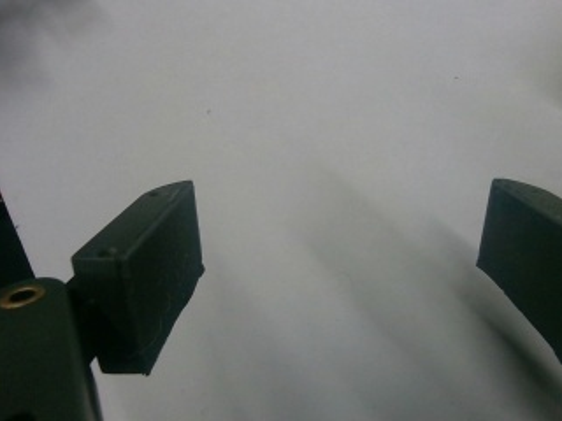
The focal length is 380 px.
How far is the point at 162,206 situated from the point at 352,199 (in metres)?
0.074

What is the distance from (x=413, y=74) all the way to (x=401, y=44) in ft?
0.060

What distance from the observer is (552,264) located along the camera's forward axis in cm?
7.1

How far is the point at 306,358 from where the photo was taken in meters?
0.122

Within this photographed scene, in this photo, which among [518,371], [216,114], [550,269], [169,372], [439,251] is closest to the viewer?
[550,269]

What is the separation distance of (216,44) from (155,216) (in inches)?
6.08

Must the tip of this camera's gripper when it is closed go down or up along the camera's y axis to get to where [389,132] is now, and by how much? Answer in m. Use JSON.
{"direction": "up", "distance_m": 0.037}

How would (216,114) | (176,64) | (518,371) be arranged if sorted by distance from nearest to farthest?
(518,371), (216,114), (176,64)

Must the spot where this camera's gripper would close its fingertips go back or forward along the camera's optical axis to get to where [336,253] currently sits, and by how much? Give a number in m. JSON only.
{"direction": "forward", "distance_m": 0.021}

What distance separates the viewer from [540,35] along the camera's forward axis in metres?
0.135

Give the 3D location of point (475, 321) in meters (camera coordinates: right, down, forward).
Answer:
(0.057, 0.032, 0.106)

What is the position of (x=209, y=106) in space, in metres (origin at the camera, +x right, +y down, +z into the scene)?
(-0.034, -0.051, 0.190)

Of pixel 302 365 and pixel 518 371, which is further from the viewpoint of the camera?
pixel 302 365

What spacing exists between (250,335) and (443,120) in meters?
0.105

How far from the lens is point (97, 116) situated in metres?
0.224

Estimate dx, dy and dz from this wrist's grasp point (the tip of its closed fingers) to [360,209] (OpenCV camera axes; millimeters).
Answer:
(10, -7, 24)

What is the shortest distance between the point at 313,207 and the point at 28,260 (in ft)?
0.481

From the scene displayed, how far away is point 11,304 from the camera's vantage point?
0.224 ft

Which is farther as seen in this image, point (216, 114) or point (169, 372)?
point (216, 114)

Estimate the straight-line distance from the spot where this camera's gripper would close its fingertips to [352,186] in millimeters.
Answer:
34

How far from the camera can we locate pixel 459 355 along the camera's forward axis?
104 mm

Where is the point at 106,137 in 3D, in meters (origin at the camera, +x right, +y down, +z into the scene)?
(-0.093, -0.039, 0.212)

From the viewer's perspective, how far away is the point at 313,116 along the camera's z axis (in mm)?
161

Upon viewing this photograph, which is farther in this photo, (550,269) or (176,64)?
(176,64)

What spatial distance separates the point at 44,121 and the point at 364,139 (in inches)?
7.95

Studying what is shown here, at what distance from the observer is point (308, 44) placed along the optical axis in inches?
7.12

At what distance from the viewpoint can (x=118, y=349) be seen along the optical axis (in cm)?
7.5
